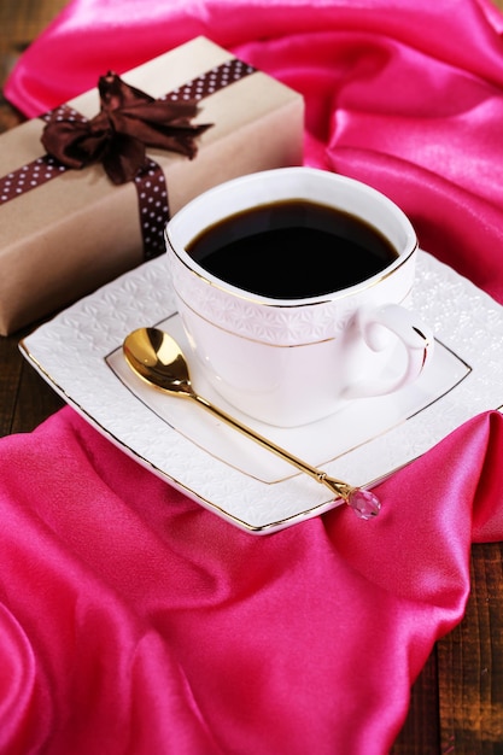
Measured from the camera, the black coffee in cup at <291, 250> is 53.3 centimeters away.
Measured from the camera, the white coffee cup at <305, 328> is 49.1 centimeters away.
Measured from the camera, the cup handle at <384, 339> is 49.5 centimeters away.
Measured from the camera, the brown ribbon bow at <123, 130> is 60.5 centimeters away.
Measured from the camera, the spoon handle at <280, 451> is 50.9 centimeters away.
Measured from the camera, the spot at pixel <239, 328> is 49.8 centimeters away.
